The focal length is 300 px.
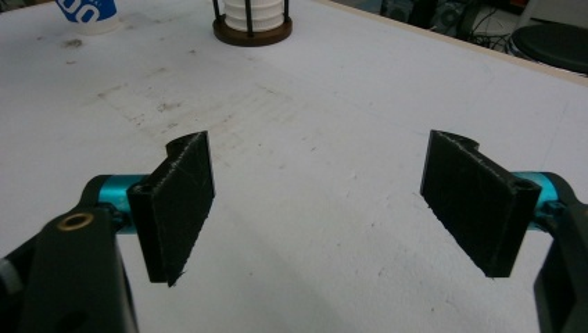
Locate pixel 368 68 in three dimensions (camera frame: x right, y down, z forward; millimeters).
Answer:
(85, -111, 343)

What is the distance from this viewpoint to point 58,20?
1.420ft

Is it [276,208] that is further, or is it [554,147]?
[554,147]

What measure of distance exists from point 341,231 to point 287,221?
3.6cm

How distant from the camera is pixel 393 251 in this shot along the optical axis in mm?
185

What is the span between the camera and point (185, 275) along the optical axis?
0.173 meters

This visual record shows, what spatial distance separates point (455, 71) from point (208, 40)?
303mm

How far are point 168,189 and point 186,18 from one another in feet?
1.462

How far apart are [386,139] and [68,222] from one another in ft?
0.766

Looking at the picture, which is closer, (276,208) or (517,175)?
(517,175)

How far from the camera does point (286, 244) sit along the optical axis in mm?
188

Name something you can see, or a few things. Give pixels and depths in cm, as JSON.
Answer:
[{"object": "round dark wooden holder", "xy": [251, 28], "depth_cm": 36.8}]

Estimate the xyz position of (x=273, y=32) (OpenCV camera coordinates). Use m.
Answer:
(-0.025, -0.170, 0.384)

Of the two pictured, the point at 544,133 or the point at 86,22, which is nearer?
the point at 544,133

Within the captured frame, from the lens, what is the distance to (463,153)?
89 mm

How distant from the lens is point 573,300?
0.195 ft

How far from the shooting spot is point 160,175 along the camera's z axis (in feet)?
0.258

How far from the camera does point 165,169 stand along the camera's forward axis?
82mm
